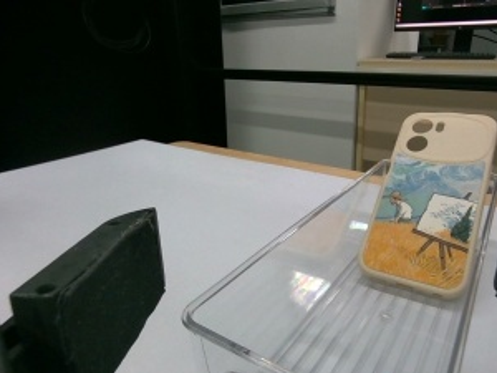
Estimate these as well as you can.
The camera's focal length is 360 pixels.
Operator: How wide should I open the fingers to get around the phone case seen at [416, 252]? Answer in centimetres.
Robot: 7.7 centimetres
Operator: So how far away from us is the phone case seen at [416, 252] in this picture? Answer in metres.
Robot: 0.267 metres
